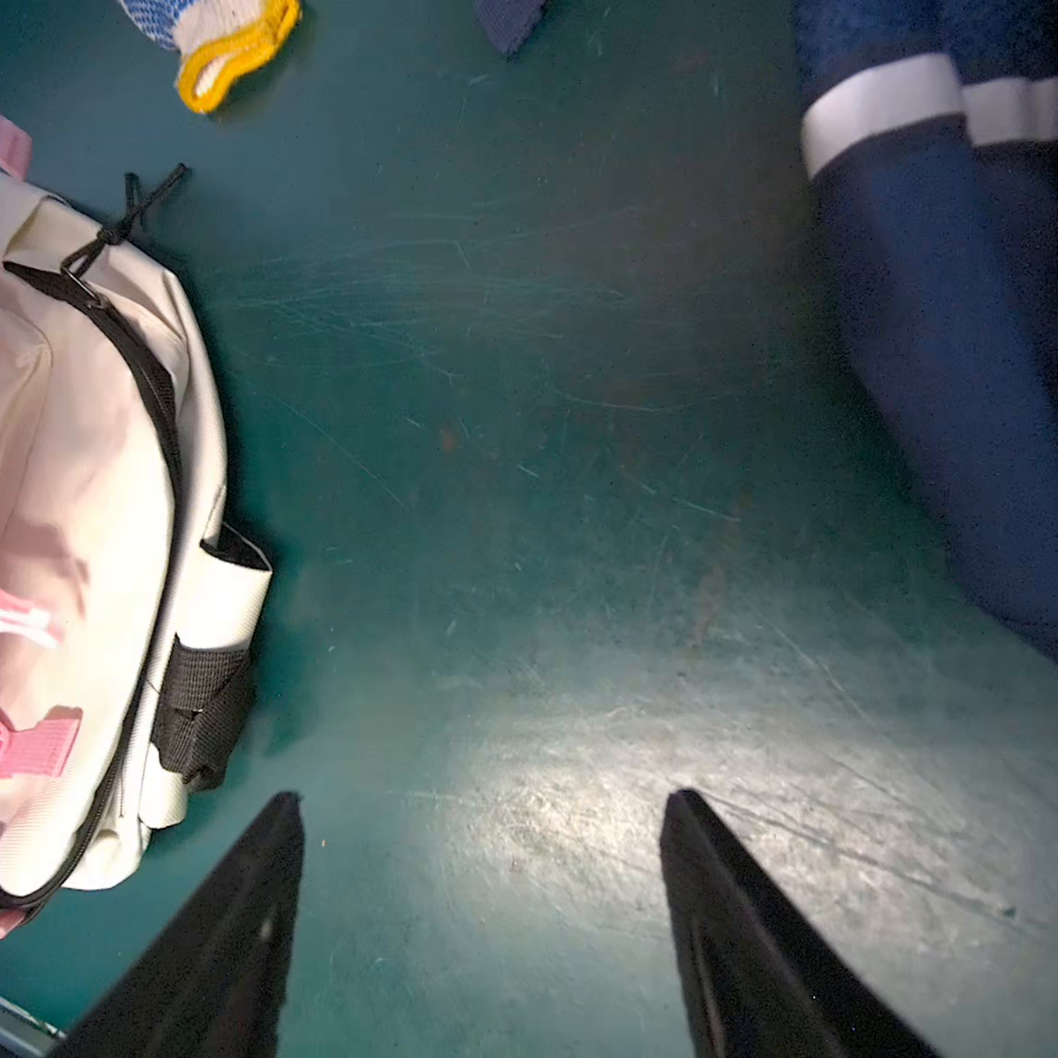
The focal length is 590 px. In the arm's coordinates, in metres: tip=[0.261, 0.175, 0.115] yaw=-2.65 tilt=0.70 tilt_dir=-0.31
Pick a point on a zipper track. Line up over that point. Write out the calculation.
Zipper track: at (62, 288)
Where the gripper would land: (643, 693)
Gap right in the image ≈ -0.229 m
Gap up in the image ≈ 0.143 m
Image right, in the arm's axes = (cos(yaw), sin(yaw)) = (cos(-2.65), sin(-2.65)) = (-0.882, -0.472)
Image up, in the arm's axes = (-sin(yaw), cos(yaw)) = (0.472, -0.882)
Move = gap right * image right + gap up * image up = -0.229 * (-0.882, -0.472) + 0.143 * (0.472, -0.882) = (0.269, -0.018) m
New position = tip + move = (0.261, 0.175) + (0.269, -0.018) = (0.530, 0.157) m
Length of the move = sqrt(0.269^2 + (-0.018)^2) = 0.270 m
Lined up to begin with (within 0.02 m)? 0.270 >= 0.02, so no
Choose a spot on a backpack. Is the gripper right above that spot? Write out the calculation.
Backpack: at (3, 428)
Where the gripper would land: (643, 693)
Gap right in the image ≈ -0.265 m
Gap up in the image ≈ 0.088 m
Image right, in the arm's axes = (cos(yaw), sin(yaw)) = (cos(-2.65), sin(-2.65)) = (-0.882, -0.472)
Image up, in the arm's axes = (-sin(yaw), cos(yaw)) = (0.472, -0.882)
Move = gap right * image right + gap up * image up = -0.265 * (-0.882, -0.472) + 0.088 * (0.472, -0.882) = (0.275, 0.047) m
New position = tip + move = (0.261, 0.175) + (0.275, 0.047) = (0.536, 0.222) m
Length of the move = sqrt(0.275^2 + 0.047^2) = 0.279 m
Lined up (within 0.02 m)? 0.279 >= 0.02, so no
